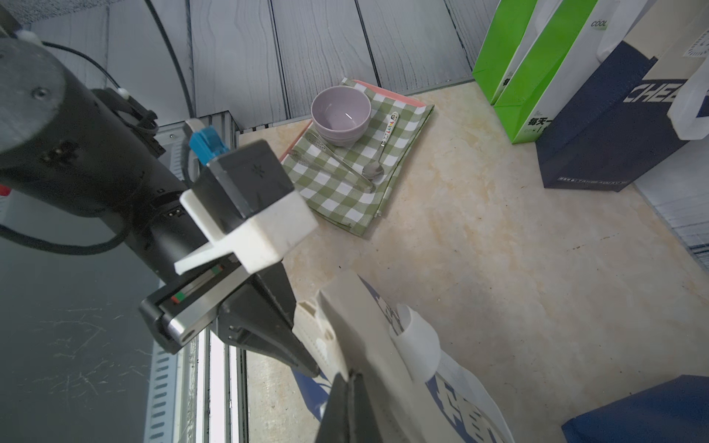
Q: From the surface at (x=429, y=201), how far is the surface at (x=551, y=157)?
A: 8.2 inches.
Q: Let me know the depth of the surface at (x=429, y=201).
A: 17.3 inches.
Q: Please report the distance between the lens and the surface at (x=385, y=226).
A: 16.8 inches.
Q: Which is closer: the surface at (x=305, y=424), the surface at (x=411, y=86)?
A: The surface at (x=305, y=424).
